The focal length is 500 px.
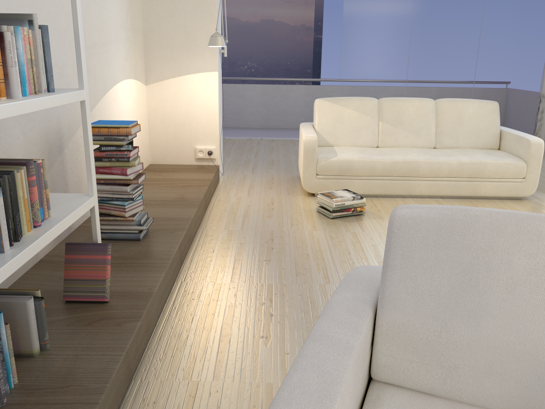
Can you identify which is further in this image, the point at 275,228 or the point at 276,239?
the point at 275,228

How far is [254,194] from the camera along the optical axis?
463 cm

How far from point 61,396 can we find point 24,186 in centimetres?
71

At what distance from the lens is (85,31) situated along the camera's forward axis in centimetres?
327

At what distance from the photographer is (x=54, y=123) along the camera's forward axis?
9.30 ft

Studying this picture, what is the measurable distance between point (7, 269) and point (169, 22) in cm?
373

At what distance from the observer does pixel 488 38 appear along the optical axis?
719cm

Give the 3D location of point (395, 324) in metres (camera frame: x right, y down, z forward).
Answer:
(0.33, 0.32, 1.33)

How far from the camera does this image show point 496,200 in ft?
15.0

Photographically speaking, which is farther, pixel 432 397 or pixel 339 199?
pixel 339 199

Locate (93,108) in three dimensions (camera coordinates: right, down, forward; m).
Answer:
(-1.25, -0.67, 3.45)

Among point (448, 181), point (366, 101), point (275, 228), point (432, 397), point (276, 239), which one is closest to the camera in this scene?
point (432, 397)

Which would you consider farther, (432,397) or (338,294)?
(338,294)

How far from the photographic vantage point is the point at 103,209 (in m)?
2.98

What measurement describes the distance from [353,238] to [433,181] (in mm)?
1401

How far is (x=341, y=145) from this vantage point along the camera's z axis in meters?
4.99

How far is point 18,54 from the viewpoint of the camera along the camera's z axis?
1.66 metres

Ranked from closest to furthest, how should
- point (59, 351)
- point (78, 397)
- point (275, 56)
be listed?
1. point (78, 397)
2. point (59, 351)
3. point (275, 56)

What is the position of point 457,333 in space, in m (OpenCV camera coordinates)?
(0.47, 0.33, 1.27)

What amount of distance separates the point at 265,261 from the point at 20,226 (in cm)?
167

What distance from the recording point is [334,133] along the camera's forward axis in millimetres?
4966

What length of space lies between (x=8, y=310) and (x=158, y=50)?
3523mm

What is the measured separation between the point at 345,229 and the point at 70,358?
91.7 inches
